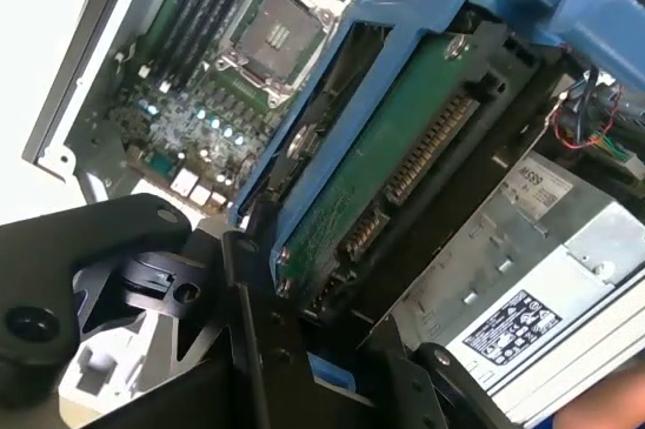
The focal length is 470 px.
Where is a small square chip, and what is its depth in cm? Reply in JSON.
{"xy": [281, 34], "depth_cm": 40.1}
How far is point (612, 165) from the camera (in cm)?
38.6
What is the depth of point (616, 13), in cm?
7.4
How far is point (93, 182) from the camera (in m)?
0.324
